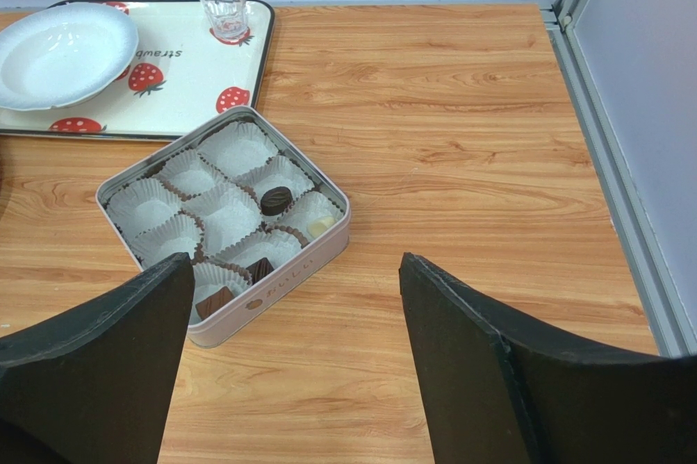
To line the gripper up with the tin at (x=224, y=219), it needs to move 7.2 centimeters left.
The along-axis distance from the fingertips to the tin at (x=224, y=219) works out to 19.4 centimeters.
